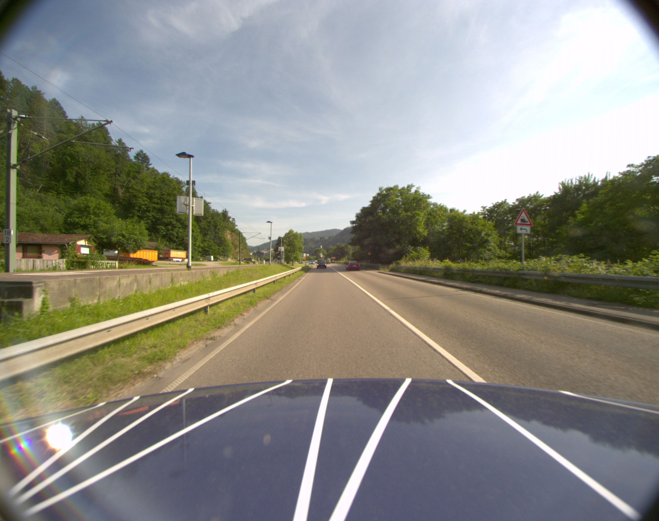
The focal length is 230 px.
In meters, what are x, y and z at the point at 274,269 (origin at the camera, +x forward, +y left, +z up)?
(22.52, 5.48, -0.57)

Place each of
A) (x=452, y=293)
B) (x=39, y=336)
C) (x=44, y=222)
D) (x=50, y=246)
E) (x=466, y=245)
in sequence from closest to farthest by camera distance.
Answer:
(x=39, y=336) < (x=452, y=293) < (x=50, y=246) < (x=466, y=245) < (x=44, y=222)

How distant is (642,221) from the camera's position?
2288cm

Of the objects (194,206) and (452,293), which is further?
(452,293)

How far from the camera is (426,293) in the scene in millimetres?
10675

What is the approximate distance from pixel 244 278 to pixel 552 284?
43.8 feet

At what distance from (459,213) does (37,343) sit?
4293 centimetres

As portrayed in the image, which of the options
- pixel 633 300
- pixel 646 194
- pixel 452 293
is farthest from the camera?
pixel 646 194

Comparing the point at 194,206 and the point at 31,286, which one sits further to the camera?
the point at 194,206

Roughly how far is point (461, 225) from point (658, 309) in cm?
3356

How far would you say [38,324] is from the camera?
3.88 metres

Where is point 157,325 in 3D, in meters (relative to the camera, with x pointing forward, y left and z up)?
(4.15, 3.11, -1.12)

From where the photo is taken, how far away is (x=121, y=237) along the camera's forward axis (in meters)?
23.3

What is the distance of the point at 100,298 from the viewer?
5065mm

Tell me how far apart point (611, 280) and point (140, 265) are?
41.3 metres

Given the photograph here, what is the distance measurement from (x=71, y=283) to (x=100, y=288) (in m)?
0.79

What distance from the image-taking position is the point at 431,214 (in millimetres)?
38744

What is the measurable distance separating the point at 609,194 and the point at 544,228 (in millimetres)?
25463

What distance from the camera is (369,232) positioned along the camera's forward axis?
36247 millimetres

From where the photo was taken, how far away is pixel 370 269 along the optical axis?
34293 mm

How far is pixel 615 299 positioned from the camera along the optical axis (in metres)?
6.29

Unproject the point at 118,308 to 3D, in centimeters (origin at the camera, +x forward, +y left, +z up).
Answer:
(536, 492, -106)

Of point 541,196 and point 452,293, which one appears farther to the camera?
point 541,196
